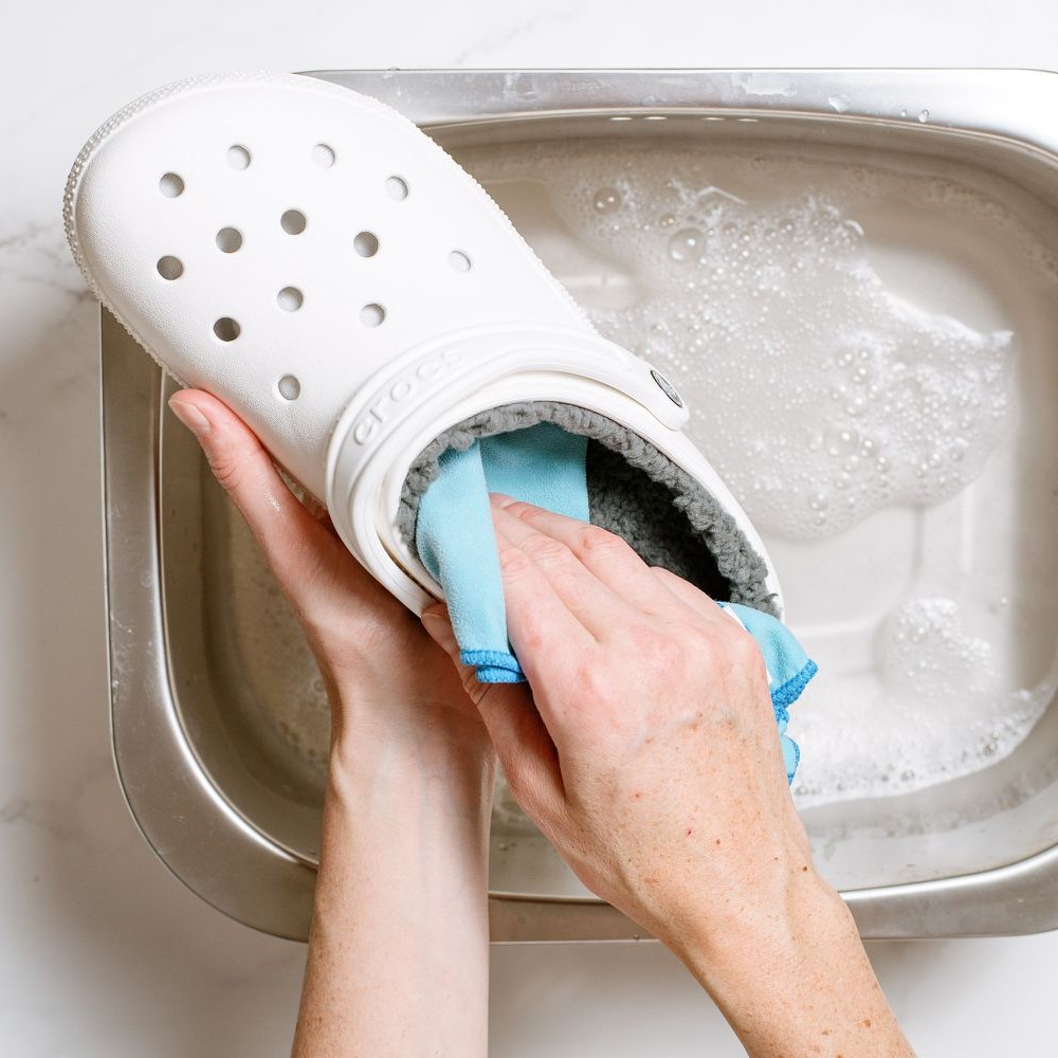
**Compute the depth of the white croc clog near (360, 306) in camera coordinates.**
48.8 cm

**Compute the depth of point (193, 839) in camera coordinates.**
57.8 cm

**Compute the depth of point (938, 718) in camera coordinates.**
68.3 cm

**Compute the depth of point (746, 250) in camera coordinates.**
65.2 cm

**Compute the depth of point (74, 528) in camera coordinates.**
62.6 cm

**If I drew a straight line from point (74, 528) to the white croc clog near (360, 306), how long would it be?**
20.2 cm

